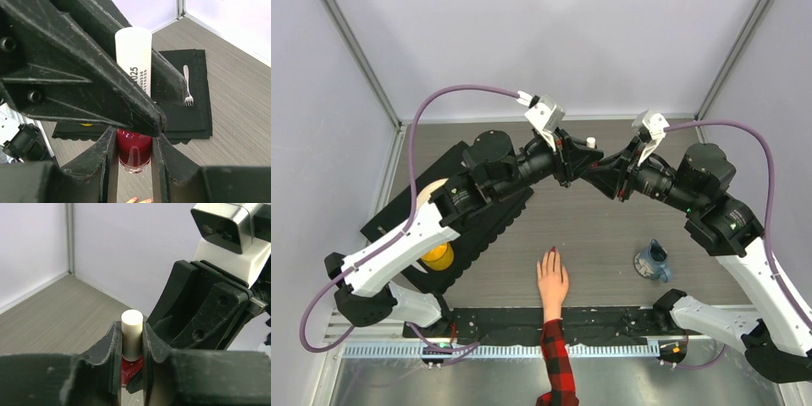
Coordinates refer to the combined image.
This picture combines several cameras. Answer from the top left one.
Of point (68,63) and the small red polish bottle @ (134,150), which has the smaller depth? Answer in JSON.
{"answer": "point (68,63)"}
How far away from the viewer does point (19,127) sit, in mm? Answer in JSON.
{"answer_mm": 533}
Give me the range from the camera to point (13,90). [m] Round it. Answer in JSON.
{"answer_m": 0.11}
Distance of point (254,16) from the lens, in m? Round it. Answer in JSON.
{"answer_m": 0.70}
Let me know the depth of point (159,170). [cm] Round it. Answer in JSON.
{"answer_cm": 9}
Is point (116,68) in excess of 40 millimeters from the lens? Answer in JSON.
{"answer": true}
